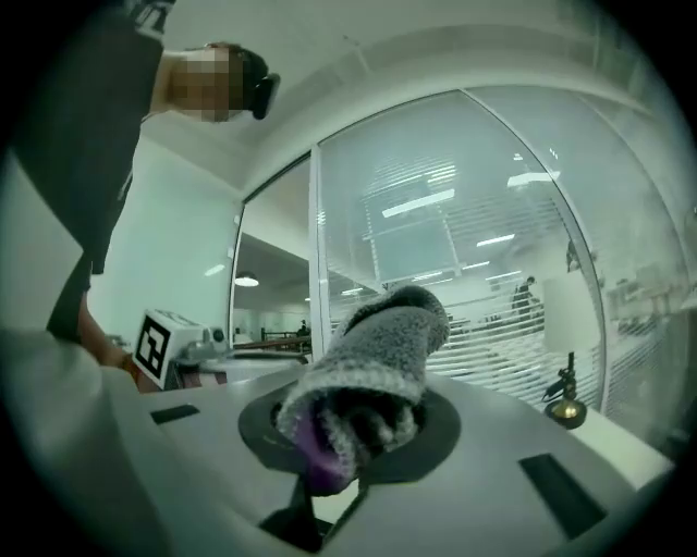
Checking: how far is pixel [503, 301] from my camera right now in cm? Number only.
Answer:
40.6
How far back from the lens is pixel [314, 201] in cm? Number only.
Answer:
83.3
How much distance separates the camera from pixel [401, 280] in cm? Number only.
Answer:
57.9
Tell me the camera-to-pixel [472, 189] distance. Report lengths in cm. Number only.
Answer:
49.7
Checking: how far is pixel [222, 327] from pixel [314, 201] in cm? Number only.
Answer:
113.4
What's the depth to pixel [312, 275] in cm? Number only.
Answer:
73.6
